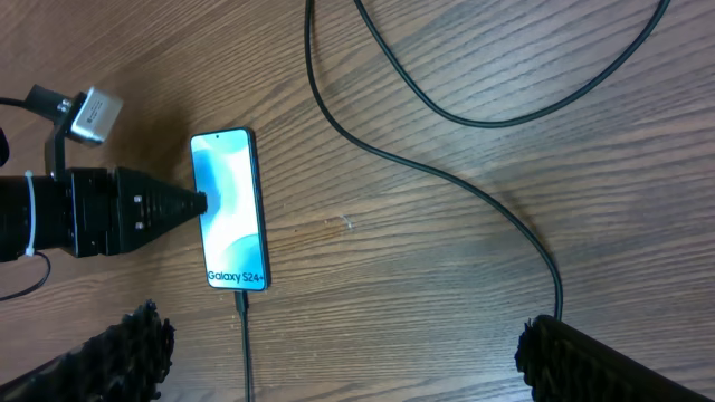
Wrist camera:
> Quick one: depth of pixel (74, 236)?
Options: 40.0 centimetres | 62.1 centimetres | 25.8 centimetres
25.8 centimetres
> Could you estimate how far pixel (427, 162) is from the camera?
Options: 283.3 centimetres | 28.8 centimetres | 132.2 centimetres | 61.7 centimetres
28.8 centimetres
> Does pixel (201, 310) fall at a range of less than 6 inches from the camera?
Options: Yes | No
No
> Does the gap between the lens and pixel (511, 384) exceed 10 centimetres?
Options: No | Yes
Yes
